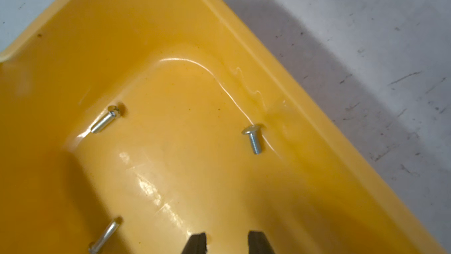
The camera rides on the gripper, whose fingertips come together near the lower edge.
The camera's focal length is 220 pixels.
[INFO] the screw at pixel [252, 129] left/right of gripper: right
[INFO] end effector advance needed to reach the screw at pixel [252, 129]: 0.060 meters
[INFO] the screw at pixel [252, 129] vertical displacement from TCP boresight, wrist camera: up: 0.020 meters
